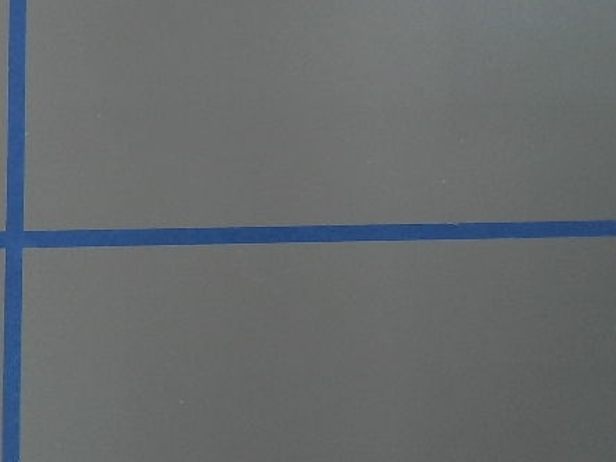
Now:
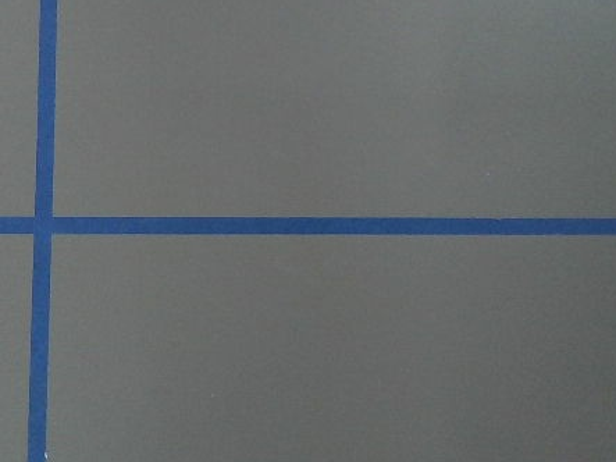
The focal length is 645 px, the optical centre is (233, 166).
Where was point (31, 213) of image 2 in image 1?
[2, 228]
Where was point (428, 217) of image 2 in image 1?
[389, 224]
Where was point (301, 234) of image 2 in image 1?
[266, 243]
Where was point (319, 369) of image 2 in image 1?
[285, 374]
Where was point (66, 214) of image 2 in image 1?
[36, 229]
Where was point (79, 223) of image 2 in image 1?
[50, 236]
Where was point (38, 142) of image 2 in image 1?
[9, 158]
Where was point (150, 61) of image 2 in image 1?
[117, 79]
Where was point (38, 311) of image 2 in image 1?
[10, 323]
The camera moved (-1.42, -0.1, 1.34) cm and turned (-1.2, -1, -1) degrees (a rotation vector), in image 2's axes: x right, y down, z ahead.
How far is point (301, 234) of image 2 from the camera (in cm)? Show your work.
In image 1: (266, 243)
Lens distortion: small
Without the rotation = (266, 243) rotated by (1.2, 1, 1) degrees = (276, 230)
Disparity in x = 276 - 301 = -25 px
Pixels from centre = 276 - 233 = 43 px
Depth = (focal length * move right - pixels from centre * move ahead) / disparity = (645 * (-1.42) - 43 * 1.34) / (-25) = (-915.9 - 57.62) / (-25) = -973.52 / (-25) = 38.9 cm
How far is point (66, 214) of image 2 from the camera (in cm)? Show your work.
In image 1: (36, 229)
Lens distortion: small
Without the rotation = (36, 229) rotated by (1.2, 1, 1) degrees = (48, 212)
Disparity in x = 48 - 66 = -18 px
Pixels from centre = 48 - 233 = -185 px
Depth = (focal length * move right - pixels from centre * move ahead) / disparity = (645 * (-1.42) - (-185) * 1.34) / (-18) = (-915.9 - (-247.9)) / (-18) = -668 / (-18) = 37.1 cm
